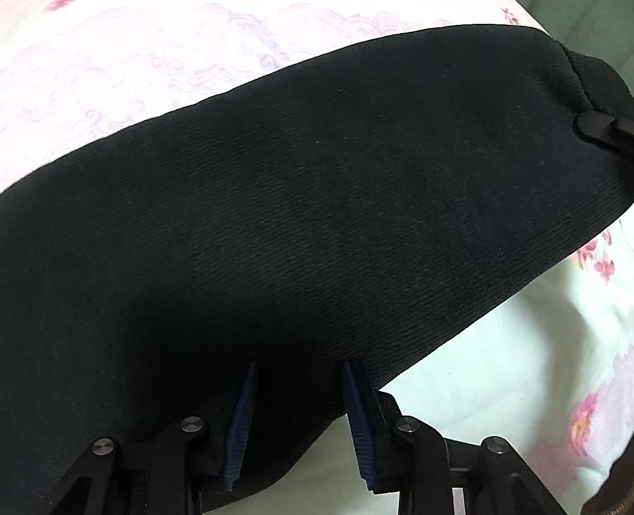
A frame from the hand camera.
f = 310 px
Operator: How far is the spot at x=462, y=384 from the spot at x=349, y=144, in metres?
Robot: 0.150 metres
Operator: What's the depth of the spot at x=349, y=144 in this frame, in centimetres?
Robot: 13.0 centimetres
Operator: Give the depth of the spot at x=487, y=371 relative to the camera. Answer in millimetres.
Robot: 167 millimetres
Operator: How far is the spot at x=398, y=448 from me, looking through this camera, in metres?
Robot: 0.066 metres
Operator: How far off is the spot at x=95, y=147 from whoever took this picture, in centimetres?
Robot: 11.9 centimetres
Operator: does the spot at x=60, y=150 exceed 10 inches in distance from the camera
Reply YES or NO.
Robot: NO
